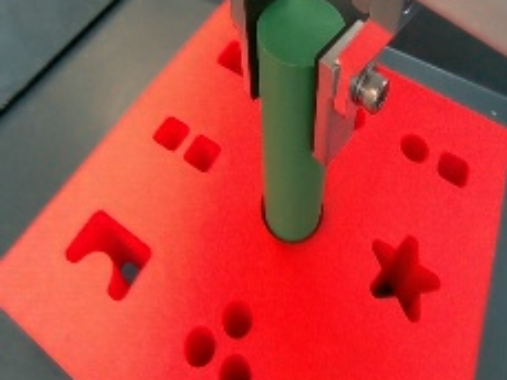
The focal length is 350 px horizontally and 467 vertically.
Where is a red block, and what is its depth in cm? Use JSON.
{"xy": [229, 343], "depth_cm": 16.3}
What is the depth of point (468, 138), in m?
0.225
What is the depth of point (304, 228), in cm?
18.0
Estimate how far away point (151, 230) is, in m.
0.189
